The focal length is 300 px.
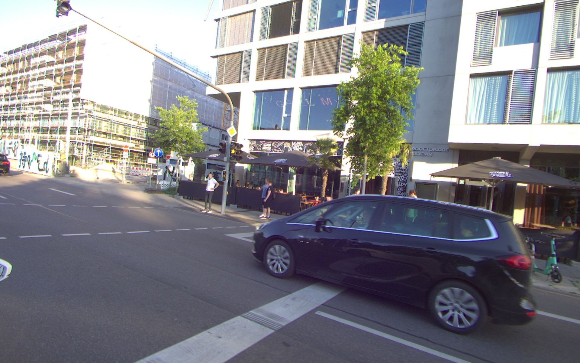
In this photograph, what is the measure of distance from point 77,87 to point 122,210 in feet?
146

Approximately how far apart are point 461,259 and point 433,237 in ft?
1.41

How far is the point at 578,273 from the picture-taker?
8.86m

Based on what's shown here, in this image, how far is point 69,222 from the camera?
785 centimetres

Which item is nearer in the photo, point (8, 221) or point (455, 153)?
point (8, 221)

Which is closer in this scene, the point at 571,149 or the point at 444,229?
the point at 444,229

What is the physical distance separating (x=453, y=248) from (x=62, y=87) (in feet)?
188

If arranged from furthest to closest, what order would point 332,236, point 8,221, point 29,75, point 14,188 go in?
point 29,75
point 14,188
point 8,221
point 332,236

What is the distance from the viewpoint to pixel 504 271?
361 centimetres

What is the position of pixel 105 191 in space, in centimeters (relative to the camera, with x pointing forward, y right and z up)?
(1928, -1201, -13)

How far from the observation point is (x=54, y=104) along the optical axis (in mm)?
48839

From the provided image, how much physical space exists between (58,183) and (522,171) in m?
27.8

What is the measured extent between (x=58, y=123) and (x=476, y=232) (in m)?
60.3

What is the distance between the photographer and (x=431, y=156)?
55.6ft

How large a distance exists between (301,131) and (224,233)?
1353 centimetres

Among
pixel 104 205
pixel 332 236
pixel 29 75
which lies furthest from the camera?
pixel 29 75

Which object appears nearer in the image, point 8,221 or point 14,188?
point 8,221

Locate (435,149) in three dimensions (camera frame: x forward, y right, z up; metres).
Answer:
(16.91, 8.16, 2.19)

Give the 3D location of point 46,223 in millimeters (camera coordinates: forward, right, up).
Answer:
(7315, -6009, -801)

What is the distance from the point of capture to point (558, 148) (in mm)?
13290

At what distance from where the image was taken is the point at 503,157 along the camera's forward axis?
51.0 ft

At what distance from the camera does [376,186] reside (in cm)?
2431

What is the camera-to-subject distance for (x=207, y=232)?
9073 millimetres
